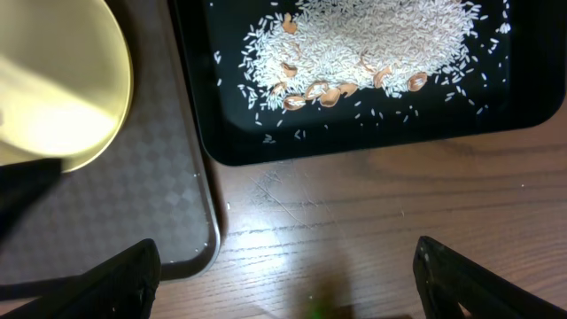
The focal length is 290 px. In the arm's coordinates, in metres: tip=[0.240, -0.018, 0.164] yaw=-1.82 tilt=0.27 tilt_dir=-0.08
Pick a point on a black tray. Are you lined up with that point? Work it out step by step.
Black tray: pixel (355, 145)
Spot straight below the gripper: (290, 165)
Gap right in the image ≈ 0.056 m
Gap up in the image ≈ 0.022 m
Image right, in the arm's axes = (cos(yaw), sin(yaw)) = (cos(-1.82), sin(-1.82)) = (-0.247, -0.969)
Image up, in the arm's axes = (-sin(yaw), cos(yaw)) = (0.969, -0.247)
Move = gap right × image right + gap up × image up = 0.056 × (-0.247, -0.969) + 0.022 × (0.969, -0.247) = (0.007, -0.060) m
New position = tip + move = (0.240, -0.018) + (0.007, -0.060) = (0.247, -0.078) m
Length of the move = √(0.007² + (-0.060)²) = 0.060 m
Lined up (within 0.02 m)? 0.060 ≥ 0.02, so no
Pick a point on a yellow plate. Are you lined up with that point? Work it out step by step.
Yellow plate: pixel (53, 89)
Spot straight below the gripper: (290, 165)
Gap right in the image ≈ -0.222 m
Gap up in the image ≈ 0.070 m
Image right, in the arm's axes = (cos(yaw), sin(yaw)) = (cos(-1.82), sin(-1.82)) = (-0.247, -0.969)
Image up, in the arm's axes = (-sin(yaw), cos(yaw)) = (0.969, -0.247)
Move = gap right × image right + gap up × image up = -0.222 × (-0.247, -0.969) + 0.070 × (0.969, -0.247) = (0.123, 0.198) m
New position = tip + move = (0.240, -0.018) + (0.123, 0.198) = (0.363, 0.180) m
Length of the move = √(0.123² + 0.198²) = 0.233 m
Lined up (within 0.02 m)? 0.233 ≥ 0.02, so no
